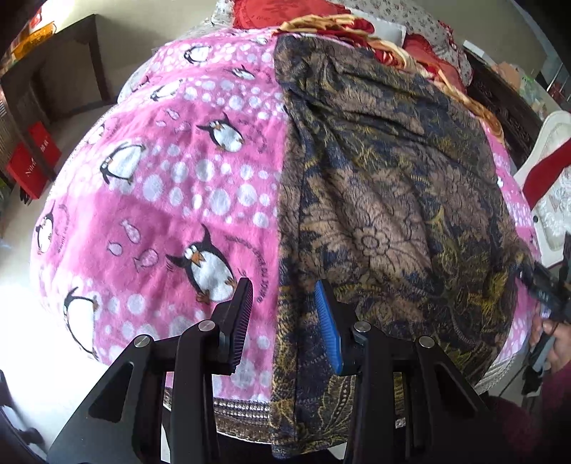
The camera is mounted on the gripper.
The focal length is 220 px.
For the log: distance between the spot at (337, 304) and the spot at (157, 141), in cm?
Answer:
21
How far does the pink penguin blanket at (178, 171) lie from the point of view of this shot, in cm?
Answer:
18
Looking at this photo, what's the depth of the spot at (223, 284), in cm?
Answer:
15
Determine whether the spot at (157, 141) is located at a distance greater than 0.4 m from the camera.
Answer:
No.
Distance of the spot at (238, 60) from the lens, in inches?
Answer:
11
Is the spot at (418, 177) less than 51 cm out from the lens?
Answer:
Yes.
